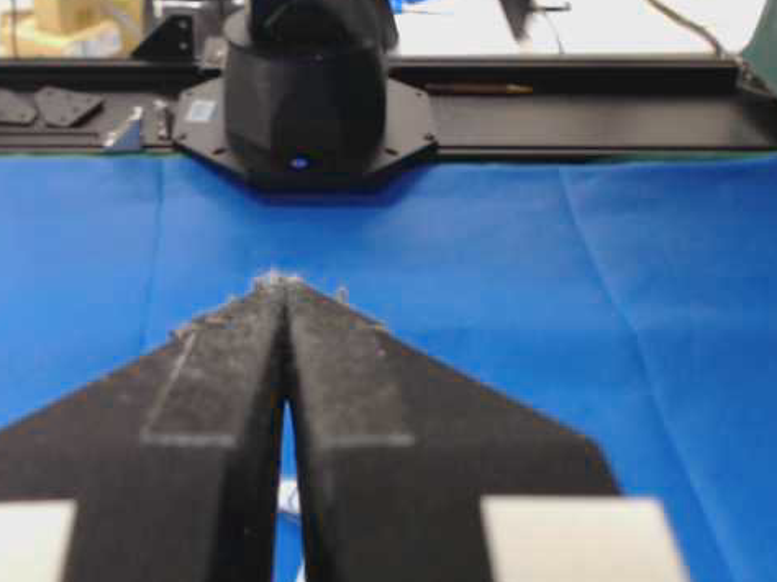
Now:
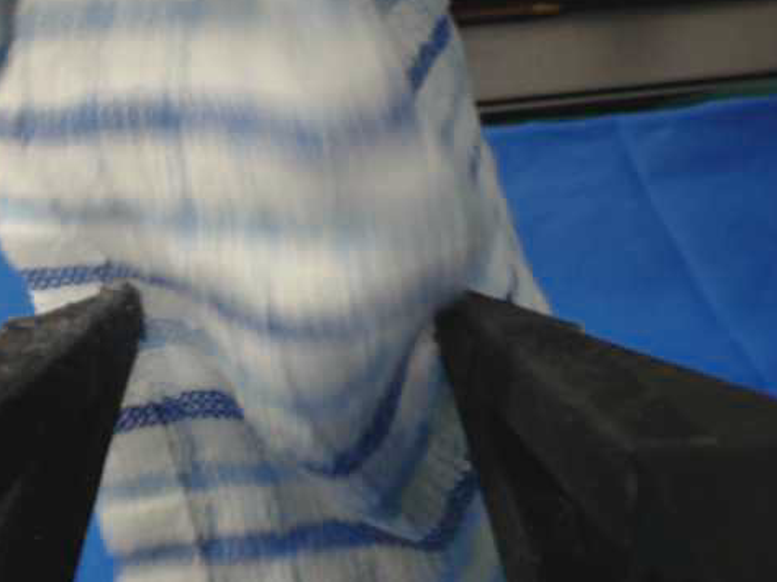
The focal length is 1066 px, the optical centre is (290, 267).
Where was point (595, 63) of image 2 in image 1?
[552, 130]
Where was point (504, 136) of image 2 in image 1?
[469, 171]
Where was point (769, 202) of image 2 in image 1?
[667, 233]
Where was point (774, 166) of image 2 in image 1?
[676, 210]
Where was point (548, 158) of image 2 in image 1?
[505, 190]
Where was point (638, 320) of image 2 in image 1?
[555, 298]
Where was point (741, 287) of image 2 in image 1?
[635, 284]
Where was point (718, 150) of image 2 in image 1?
[636, 196]
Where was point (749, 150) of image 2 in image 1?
[659, 198]
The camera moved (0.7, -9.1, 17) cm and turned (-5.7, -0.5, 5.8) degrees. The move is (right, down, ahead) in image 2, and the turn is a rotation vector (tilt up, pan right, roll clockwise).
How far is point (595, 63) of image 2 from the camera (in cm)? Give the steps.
Same point in image 1: (552, 130)
Lens distortion: small
Corrected for the turn = (552, 130) rotated by (5.7, 0.5, -5.8) degrees = (546, -7)
Disparity in y = -7 − 63 = -70 px
Pixels from centre = -7 − 267 = -274 px
Depth = (focal length × move down − pixels from centre × move ahead) / disparity = (1066 × (-9.1) − (-274) × 17) / (-70) = (-9700.6 − (-4658)) / (-70) = -5042.6 / (-70) = 72.0 cm
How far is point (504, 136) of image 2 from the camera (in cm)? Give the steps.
Same point in image 1: (469, 171)
Lens distortion: small
Corrected for the turn = (469, 171) rotated by (5.7, 0.5, -5.8) degrees = (465, 44)
Disparity in y = 44 − 136 = -92 px
Pixels from centre = 44 − 267 = -223 px
Depth = (focal length × move down − pixels from centre × move ahead) / disparity = (1066 × (-9.1) − (-223) × 17) / (-92) = (-9700.6 − (-3791)) / (-92) = -5909.6 / (-92) = 64.2 cm
